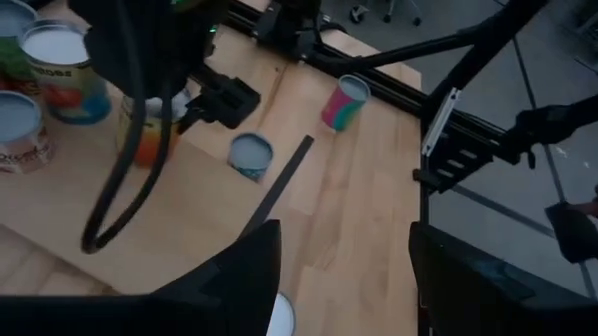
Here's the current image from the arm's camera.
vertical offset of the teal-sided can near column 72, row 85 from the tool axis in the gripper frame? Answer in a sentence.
The up/down move of the end effector in its own frame that lines it up with the teal-sided can near column 72, row 85 is 3.7 cm up.
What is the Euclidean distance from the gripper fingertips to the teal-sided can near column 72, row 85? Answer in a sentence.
Right now, the teal-sided can near column 72, row 85 is 39.1 cm from the gripper tips.
